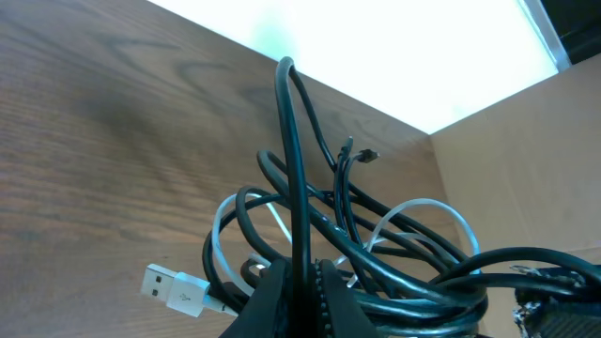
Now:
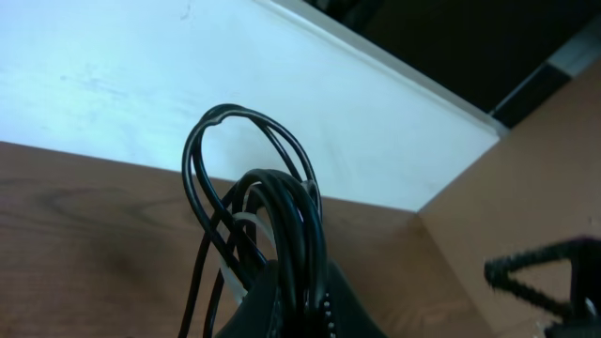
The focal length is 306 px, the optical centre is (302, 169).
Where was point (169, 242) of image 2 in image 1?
[153, 94]
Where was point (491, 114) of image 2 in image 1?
[561, 38]
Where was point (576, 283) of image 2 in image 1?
moved
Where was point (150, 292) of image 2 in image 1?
[124, 146]
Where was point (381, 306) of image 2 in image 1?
[374, 218]
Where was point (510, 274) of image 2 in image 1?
moved
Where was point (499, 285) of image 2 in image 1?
moved
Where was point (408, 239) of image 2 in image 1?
[414, 159]
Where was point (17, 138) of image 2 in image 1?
out of view
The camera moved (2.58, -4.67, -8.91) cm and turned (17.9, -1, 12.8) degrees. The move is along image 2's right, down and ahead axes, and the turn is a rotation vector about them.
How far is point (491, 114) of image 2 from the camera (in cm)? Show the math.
In image 1: (561, 38)
Lens distortion: small
Without the rotation = (561, 38) rotated by (-17.9, 1, -12.8) degrees = (521, 91)
Shift in x = 521 − 491 = 30 px
Pixels from centre = 521 − 302 = 219 px
Depth = (focal length × move right − pixels from centre × move ahead) ÷ shift = (306 × 2.58 − 219 × (-8.91)) ÷ 30 = (789.48 − (-1951.29)) ÷ 30 = 2740.77 ÷ 30 = 91.4 cm
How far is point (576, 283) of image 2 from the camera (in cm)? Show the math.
In image 1: it moved, so can't triangulate
Depth ≈ 21.7 cm
